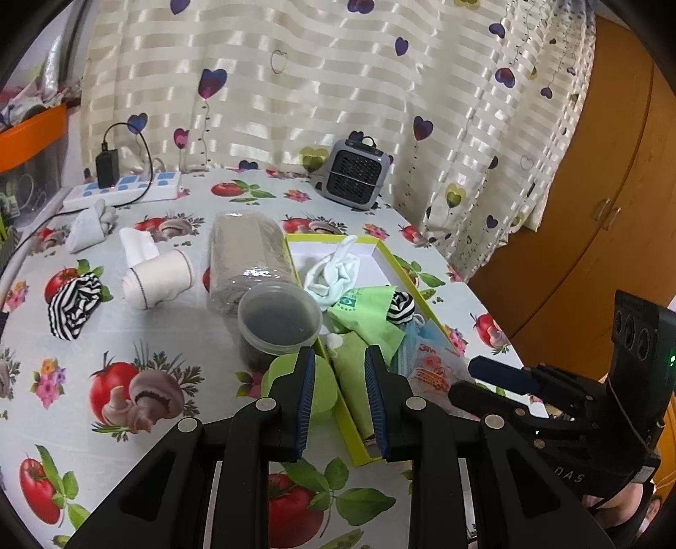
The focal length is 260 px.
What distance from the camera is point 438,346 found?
0.249 m

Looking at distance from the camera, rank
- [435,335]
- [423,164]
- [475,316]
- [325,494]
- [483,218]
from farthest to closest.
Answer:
[483,218] → [423,164] → [475,316] → [435,335] → [325,494]

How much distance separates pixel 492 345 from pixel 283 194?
0.470 m

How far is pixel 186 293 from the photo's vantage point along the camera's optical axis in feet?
0.841

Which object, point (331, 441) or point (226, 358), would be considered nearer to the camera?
point (331, 441)

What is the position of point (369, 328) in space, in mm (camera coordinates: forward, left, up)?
(251, -31, -40)

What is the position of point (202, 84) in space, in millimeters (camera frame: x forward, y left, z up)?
(329, 255, 383)

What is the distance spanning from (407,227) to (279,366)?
1.480 ft

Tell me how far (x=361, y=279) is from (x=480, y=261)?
0.773 meters

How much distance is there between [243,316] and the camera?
19.2cm

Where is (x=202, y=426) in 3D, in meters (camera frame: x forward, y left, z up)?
(0.066, 0.043, -0.044)

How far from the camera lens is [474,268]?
0.946 meters

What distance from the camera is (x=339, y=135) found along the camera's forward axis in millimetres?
541

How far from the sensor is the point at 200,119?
1.278ft

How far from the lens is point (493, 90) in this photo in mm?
452

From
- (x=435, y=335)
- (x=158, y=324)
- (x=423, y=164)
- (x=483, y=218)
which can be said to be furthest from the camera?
(x=483, y=218)

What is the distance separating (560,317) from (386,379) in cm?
104.0

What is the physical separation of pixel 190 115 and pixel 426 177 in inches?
22.51

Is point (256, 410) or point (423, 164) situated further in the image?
point (423, 164)

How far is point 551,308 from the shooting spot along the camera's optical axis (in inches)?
29.49

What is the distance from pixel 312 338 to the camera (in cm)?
19.8

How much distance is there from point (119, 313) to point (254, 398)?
0.573 ft
